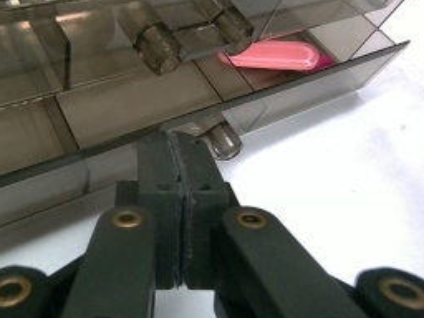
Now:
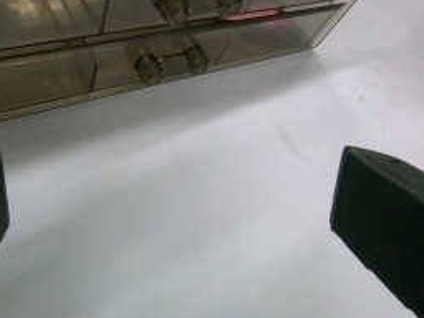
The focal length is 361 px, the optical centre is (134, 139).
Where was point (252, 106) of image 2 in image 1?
[271, 150]
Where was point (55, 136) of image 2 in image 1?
[22, 215]
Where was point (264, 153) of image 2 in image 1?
[290, 212]
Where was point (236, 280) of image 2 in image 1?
out of view
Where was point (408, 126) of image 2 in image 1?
out of view
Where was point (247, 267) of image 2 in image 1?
out of view
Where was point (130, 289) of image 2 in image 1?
out of view
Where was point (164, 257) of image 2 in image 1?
out of view
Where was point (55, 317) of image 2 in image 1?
out of view
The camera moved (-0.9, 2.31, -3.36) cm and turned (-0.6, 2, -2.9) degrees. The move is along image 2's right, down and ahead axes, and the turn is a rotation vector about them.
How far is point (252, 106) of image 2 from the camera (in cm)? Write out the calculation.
Match in image 1: (271, 150)
Lens distortion: small
With the camera's turn undone = (271, 150) rotated by (0.6, -2, 2.9) degrees = (256, 153)
Parallax in y = 153 - 106 = 47 px
Pixels from centre = 153 - 139 = 14 px
Depth = (focal length × move down - pixels from centre × move ahead) / parallax = (361 × 2.31 - 14 × (-3.36)) / 47 = (833.91 - (-47.04)) / 47 = 880.95 / 47 = 18.7 cm
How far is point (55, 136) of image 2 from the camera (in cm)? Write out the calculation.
Match in image 1: (22, 215)
Lens distortion: small
With the camera's turn undone = (22, 215) rotated by (0.6, -2, 2.9) degrees = (5, 206)
Parallax in y = 206 - 136 = 70 px
Pixels from centre = 206 - 139 = 67 px
Depth = (focal length × move down - pixels from centre × move ahead) / parallax = (361 × 2.31 - 67 × (-3.36)) / 70 = (833.91 - (-225.12)) / 70 = 1059.03 / 70 = 15.1 cm
